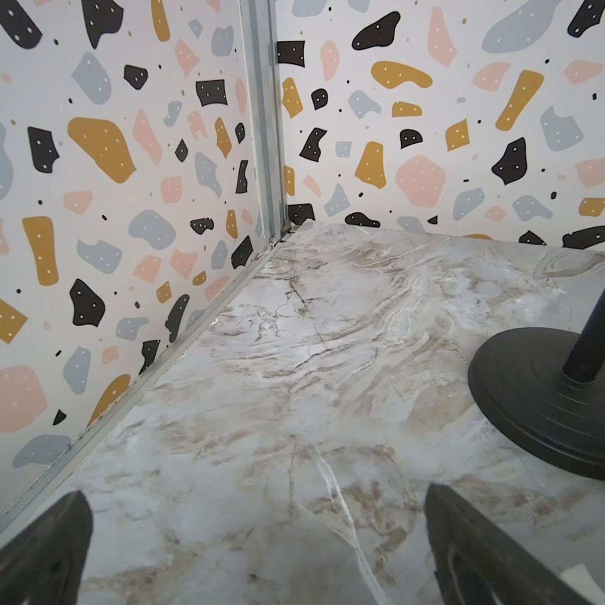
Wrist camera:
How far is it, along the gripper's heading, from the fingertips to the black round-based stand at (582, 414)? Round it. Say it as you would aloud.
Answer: Four inches
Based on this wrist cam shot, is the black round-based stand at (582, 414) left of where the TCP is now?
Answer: No
